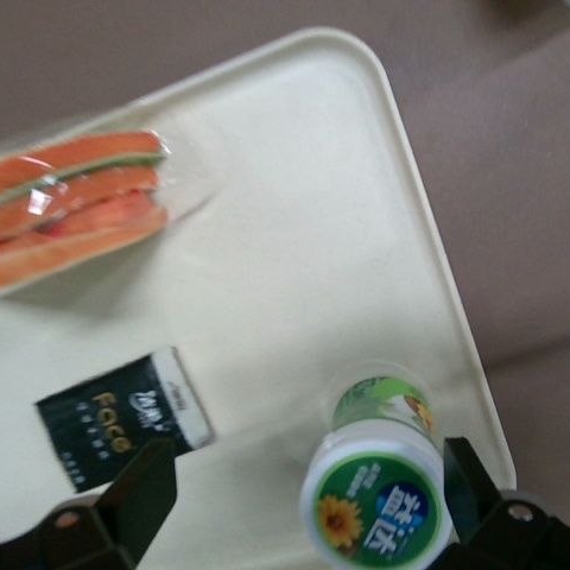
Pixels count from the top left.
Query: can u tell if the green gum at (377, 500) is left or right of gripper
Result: Right
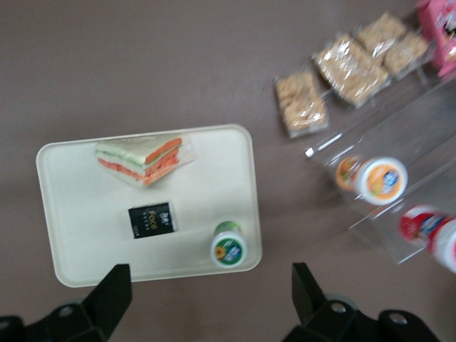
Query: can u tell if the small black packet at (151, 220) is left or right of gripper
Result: Left
